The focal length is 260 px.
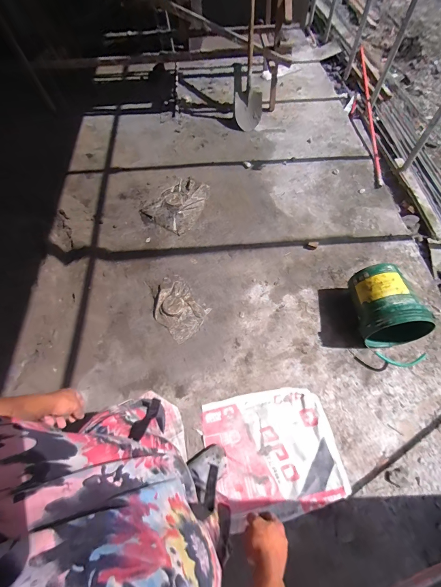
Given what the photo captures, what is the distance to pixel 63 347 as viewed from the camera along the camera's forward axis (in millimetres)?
1319

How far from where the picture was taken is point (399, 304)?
1.114m

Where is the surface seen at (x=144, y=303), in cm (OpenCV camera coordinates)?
(-42.7, 5.8, 149.2)

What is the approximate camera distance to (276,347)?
1.340 metres

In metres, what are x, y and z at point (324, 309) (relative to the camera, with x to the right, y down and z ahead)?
(0.562, 0.086, 1.423)

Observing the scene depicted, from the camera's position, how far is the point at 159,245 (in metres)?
1.699

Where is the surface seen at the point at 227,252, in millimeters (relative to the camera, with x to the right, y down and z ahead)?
(41, -252, 1602)

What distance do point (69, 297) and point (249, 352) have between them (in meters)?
1.040

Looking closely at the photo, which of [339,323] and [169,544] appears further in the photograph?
[339,323]

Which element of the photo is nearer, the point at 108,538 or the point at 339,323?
the point at 108,538

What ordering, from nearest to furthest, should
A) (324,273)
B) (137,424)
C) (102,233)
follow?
(137,424) → (324,273) → (102,233)

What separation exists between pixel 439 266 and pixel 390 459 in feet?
3.922

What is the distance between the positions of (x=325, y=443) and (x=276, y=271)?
864mm

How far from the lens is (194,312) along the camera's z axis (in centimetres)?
141.7

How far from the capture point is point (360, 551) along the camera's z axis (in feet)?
3.170

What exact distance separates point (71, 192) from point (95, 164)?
542 millimetres

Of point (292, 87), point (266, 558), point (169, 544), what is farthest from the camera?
point (292, 87)

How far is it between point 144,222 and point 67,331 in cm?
83.0

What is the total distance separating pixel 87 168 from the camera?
7.564 feet

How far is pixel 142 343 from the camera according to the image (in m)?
1.373

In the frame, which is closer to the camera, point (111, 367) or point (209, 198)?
point (111, 367)

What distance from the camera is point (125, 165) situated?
88.47 inches

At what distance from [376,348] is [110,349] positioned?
4.352 feet
